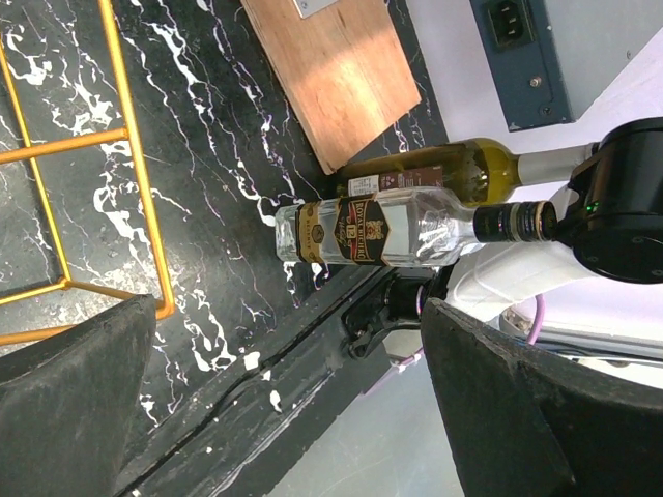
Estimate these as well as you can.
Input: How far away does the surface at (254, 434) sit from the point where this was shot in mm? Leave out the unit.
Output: 483
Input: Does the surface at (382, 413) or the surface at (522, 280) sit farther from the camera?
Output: surface at (382, 413)
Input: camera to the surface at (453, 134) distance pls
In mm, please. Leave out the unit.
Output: 756
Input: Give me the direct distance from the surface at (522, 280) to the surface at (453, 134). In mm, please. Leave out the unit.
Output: 407
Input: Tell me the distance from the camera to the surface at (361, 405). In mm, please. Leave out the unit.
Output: 598
